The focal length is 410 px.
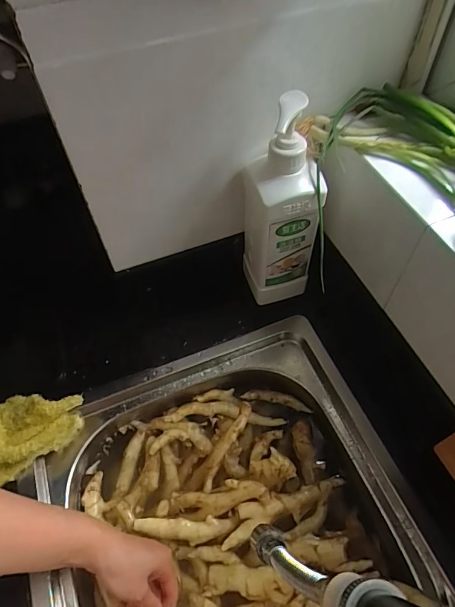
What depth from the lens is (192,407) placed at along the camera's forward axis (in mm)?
565

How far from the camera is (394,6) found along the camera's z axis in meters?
0.44

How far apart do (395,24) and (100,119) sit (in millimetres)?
343

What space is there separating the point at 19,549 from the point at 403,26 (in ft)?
2.15

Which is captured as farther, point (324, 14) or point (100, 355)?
point (100, 355)

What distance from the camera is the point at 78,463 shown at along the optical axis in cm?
51.1

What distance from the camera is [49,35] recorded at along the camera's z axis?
330 mm

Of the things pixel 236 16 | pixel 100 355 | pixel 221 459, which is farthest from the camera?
pixel 100 355

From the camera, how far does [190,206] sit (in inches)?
23.46

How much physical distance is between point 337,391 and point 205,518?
0.23m

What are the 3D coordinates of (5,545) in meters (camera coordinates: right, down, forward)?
(-0.189, 0.205, 0.345)

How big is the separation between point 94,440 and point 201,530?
174 millimetres

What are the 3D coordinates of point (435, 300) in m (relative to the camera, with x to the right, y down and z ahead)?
(0.340, -0.005, 0.664)

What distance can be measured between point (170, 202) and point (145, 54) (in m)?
0.24

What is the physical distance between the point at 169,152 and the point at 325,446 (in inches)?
17.04

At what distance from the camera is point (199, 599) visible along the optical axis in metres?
0.45

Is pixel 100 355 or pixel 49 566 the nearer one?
pixel 49 566

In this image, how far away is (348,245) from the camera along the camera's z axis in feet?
1.82

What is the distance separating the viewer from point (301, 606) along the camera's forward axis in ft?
1.41

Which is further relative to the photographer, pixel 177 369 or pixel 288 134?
pixel 177 369

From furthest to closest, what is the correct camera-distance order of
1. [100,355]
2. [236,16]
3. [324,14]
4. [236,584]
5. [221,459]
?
[100,355] > [221,459] > [236,584] > [324,14] > [236,16]

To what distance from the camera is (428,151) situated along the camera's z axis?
1.385 ft

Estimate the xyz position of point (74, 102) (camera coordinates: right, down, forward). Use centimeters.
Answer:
(-15.2, -20.0, 40.5)
